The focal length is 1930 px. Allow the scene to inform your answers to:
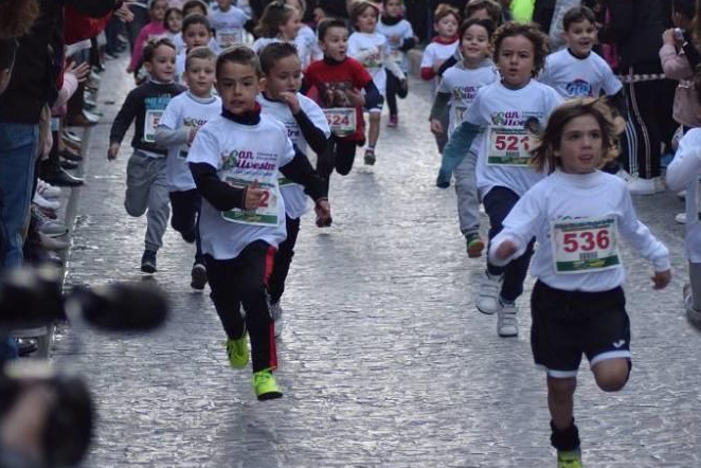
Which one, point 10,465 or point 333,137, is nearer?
point 10,465

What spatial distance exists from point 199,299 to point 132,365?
5.77ft

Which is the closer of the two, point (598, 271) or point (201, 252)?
point (598, 271)

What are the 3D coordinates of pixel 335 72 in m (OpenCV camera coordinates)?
(-0.10, -1.06, 12.68)

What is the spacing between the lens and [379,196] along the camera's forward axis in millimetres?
13960

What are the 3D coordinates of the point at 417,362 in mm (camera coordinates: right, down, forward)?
(290, 554, 8295)

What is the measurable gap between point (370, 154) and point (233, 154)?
7.79m

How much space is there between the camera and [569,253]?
6471mm

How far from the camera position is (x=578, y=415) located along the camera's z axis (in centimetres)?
730

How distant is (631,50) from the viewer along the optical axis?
545 inches

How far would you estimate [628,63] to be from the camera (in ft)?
45.5

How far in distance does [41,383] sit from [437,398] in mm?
5393

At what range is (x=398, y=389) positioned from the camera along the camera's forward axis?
25.5 feet

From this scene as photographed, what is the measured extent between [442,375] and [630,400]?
2.88 feet

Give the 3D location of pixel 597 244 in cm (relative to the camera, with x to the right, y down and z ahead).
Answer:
(84, 3, 651)

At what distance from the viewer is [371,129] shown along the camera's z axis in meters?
15.7

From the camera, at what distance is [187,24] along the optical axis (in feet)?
45.7

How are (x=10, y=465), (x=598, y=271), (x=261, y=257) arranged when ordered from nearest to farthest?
(x=10, y=465) < (x=598, y=271) < (x=261, y=257)

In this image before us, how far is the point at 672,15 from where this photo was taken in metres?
12.8

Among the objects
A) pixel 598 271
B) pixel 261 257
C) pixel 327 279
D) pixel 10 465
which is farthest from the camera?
pixel 327 279

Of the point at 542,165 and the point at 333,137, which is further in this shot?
the point at 333,137

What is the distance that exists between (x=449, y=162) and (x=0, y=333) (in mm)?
7542

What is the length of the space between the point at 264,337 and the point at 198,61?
10.8 ft
